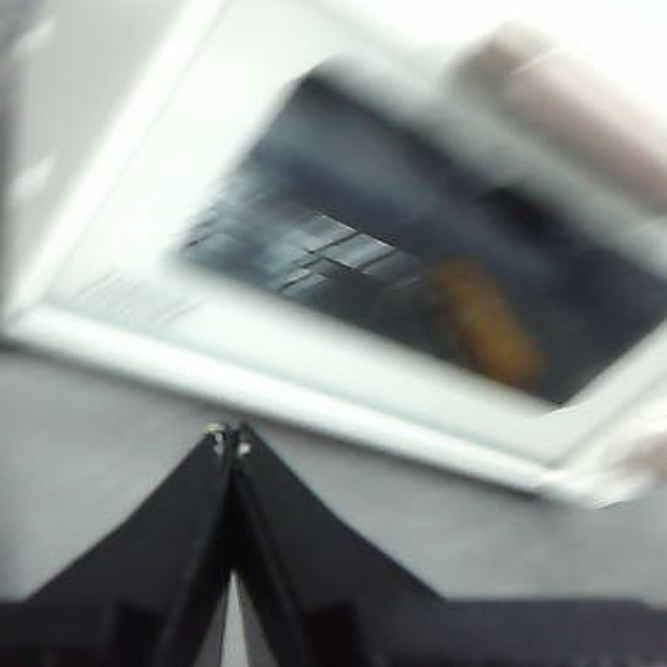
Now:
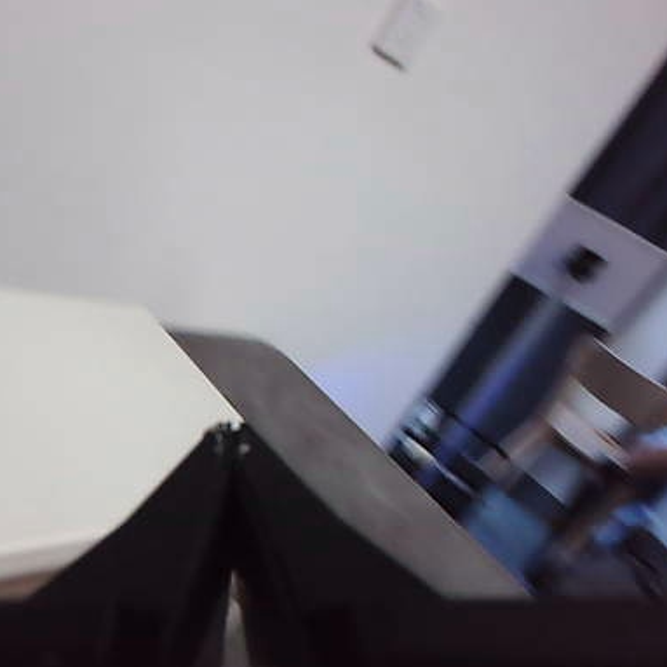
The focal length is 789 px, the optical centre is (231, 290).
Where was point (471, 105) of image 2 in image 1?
out of view
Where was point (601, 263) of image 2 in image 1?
out of view
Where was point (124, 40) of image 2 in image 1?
out of view
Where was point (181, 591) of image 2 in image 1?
on the gripper
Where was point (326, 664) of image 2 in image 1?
on the gripper
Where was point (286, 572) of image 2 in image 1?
on the gripper
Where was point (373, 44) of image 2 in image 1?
out of view
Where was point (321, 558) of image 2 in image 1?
on the gripper
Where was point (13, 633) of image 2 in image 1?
on the gripper
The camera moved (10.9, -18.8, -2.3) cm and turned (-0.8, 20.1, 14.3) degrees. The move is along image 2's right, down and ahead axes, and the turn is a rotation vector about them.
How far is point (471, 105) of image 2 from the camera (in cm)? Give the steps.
Same point in image 1: out of view, so can't triangulate
Estimated depth: about 117.3 cm
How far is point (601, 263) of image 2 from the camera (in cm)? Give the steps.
Same point in image 1: out of view, so can't triangulate
Estimated depth: about 188.4 cm
